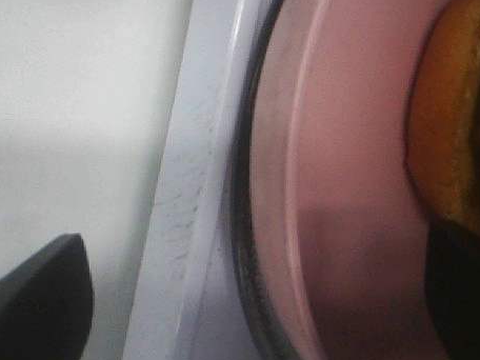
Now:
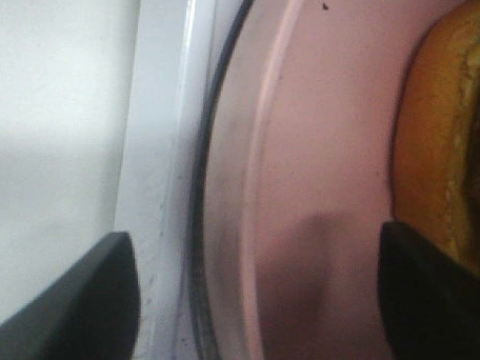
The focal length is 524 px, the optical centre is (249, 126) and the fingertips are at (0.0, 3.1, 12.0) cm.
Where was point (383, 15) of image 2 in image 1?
out of view
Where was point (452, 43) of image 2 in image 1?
[469, 11]
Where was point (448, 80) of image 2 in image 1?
[464, 42]
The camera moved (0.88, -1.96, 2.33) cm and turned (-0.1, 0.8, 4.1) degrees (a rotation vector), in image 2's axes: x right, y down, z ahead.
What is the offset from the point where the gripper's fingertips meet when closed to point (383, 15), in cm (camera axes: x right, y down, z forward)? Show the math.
In image 1: out of view, so can't triangulate
Depth by eye: about 16.0 cm
Right of the camera = (x - centre x) * depth / focal length = (383 - 249) * 16.0 / 524 = 4.1 cm
Down from the camera = (y - centre y) * depth / focal length = (15 - 126) * 16.0 / 524 = -3.4 cm
Offset = (right, down, depth) - fingertips = (4.1, -3.4, 16.0) - (0.0, 3.1, 12.0) = (4.1, -6.5, 4.0) cm
Would the fingertips close on that exact spot? no
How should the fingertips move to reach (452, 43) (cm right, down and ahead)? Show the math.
In image 1: (469, 11)
Lens distortion: small
Without the rotation = (469, 11) rotated by (0.1, -0.8, -4.1) degrees = (452, -4)
Shift in y = -4 - 43 = -47 px
Pixels from centre = -4 - 126 = -130 px
Depth = (focal length * move down - pixels from centre * move ahead) / shift = (524 * (-1.96) - (-130) * 2.33) / (-47) = (-1027.04 - (-302.9)) / (-47) = -724.14 / (-47) = 15.4 cm
Right of the camera = (x - centre x) * depth / focal length = (452 - 249) * 15.4 / 524 = 6.0 cm
Down from the camera = (y - centre y) * depth / focal length = (43 - 126) * 15.4 / 524 = -2.4 cm
Offset = (right, down, depth) - fingertips = (6.0, -2.4, 15.4) - (0.0, 3.1, 12.0) = (6.0, -5.5, 3.4) cm
Would the fingertips close on that exact spot? no
